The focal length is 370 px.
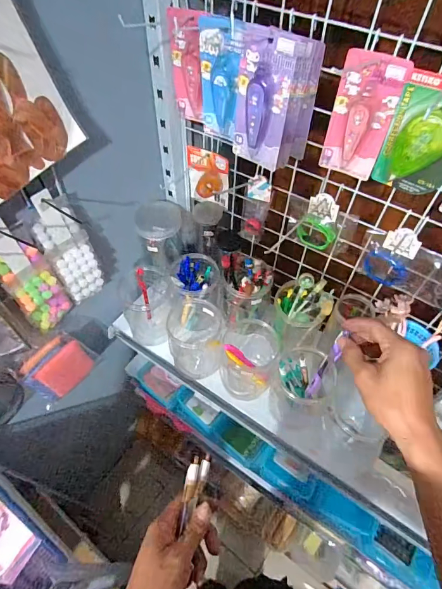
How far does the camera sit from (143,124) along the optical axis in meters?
0.627

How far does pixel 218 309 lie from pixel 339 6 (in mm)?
543

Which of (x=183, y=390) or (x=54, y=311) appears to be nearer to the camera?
(x=54, y=311)

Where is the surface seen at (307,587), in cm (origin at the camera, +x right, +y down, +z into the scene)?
(25.7, 86.9, 109.5)

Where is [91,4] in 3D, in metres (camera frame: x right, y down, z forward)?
(-0.159, -0.357, 0.454)

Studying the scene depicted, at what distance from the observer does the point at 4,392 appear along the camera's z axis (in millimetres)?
663

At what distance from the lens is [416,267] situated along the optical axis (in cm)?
60.6

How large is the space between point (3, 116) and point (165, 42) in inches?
10.50

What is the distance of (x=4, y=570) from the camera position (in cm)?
55.7

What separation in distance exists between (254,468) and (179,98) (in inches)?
29.07

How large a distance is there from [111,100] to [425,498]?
25.41 inches

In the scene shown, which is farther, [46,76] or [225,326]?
[225,326]

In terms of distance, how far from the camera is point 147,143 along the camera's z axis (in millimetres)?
658

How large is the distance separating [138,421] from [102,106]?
1.030m

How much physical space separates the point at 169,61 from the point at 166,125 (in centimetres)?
10.4

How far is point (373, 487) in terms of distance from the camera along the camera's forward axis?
623 millimetres

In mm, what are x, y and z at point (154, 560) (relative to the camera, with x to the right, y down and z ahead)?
(-70, 278, 385)

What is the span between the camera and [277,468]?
800 millimetres

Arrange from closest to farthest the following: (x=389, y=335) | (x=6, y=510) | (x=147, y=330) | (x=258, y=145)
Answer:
(x=389, y=335) < (x=258, y=145) < (x=6, y=510) < (x=147, y=330)

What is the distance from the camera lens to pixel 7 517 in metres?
0.591

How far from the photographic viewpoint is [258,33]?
414 mm

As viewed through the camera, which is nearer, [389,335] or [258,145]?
[389,335]

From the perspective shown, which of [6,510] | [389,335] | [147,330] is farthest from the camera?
[147,330]
